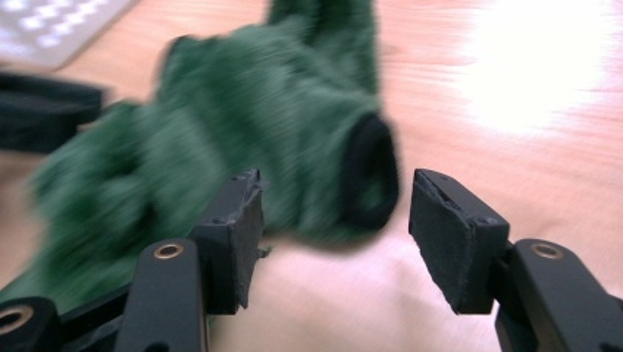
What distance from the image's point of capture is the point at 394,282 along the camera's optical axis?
0.14 metres

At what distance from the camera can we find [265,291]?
14.3 cm

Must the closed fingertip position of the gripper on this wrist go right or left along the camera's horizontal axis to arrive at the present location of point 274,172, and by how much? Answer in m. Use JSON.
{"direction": "left", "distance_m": 0.026}

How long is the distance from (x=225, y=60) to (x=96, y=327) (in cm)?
13.4

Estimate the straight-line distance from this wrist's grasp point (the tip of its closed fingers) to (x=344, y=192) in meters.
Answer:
0.03

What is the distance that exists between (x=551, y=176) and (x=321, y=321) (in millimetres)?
124

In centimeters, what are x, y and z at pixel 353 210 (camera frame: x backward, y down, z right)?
(-14.0, 1.5, 1.9)

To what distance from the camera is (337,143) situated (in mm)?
140

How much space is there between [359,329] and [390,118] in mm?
112

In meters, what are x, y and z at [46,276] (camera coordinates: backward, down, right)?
(-0.126, 0.040, -0.105)

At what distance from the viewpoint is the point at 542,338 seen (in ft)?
0.17

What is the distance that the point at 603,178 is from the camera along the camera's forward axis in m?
0.14

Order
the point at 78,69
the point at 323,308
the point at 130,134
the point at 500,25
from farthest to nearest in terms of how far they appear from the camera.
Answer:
the point at 78,69
the point at 500,25
the point at 130,134
the point at 323,308

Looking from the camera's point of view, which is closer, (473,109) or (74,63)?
(473,109)

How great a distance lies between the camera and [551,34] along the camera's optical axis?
0.19 metres

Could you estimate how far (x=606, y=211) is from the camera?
0.442 feet

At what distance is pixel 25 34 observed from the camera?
250mm

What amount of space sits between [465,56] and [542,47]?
43mm

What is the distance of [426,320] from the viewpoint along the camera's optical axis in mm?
126

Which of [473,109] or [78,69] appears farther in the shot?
[78,69]

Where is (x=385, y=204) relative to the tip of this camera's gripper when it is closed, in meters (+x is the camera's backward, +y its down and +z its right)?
(-0.033, 0.007, 0.025)

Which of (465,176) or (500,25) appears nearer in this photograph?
(465,176)

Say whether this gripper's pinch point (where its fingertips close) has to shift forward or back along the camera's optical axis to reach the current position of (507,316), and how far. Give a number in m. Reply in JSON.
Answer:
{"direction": "back", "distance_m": 0.047}

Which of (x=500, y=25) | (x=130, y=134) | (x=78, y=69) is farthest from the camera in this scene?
(x=78, y=69)

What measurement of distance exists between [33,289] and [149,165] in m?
0.07

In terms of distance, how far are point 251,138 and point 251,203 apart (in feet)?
0.25

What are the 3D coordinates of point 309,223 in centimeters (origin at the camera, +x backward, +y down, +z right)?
(-14.6, 2.2, -0.1)
